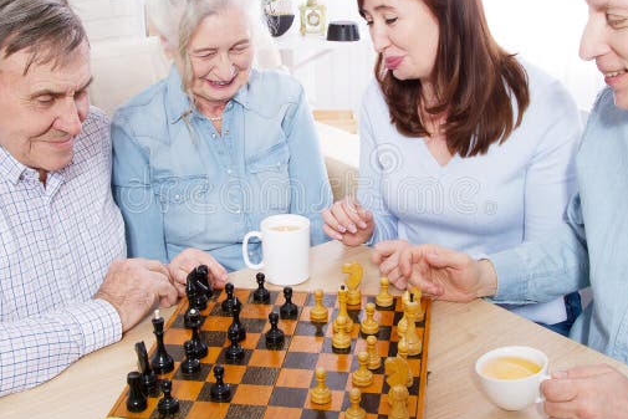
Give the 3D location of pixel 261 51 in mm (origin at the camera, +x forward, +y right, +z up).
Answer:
(2811, -184, 557)

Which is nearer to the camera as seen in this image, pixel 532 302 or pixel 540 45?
pixel 532 302

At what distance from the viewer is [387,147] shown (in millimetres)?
1958

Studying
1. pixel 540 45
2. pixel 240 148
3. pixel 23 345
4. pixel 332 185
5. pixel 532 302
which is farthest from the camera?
pixel 540 45

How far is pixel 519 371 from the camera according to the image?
3.83ft

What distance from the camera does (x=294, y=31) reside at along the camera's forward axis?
3626 millimetres

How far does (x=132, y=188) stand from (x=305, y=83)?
2.88m

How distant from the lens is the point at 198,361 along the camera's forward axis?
48.2 inches

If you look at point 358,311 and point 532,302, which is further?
point 532,302

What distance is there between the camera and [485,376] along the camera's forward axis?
112cm

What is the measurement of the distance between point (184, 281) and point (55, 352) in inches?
13.8

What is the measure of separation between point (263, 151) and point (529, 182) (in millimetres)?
670

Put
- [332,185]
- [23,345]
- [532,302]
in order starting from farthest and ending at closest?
[332,185]
[532,302]
[23,345]

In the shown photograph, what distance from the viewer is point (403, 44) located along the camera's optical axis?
73.9 inches

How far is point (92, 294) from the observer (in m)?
1.71

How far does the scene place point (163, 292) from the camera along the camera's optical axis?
1467 millimetres

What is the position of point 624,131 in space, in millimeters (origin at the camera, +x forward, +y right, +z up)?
(1468, 569, 144)

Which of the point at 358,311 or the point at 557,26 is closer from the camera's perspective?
the point at 358,311

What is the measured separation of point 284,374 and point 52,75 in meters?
0.71

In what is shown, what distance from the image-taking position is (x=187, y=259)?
161cm

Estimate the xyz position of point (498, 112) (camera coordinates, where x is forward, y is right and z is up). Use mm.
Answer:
(1842, 423, 223)

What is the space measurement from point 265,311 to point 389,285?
0.27 m

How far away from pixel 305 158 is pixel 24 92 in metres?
0.86
